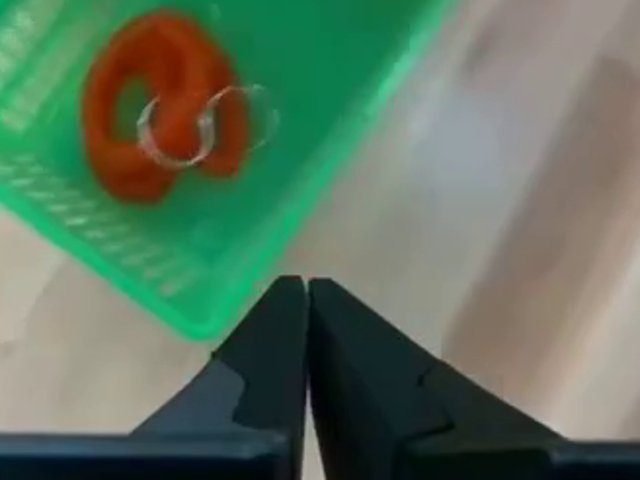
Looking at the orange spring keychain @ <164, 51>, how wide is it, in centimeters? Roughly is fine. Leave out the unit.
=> 6
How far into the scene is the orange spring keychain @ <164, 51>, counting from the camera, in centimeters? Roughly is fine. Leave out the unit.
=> 22
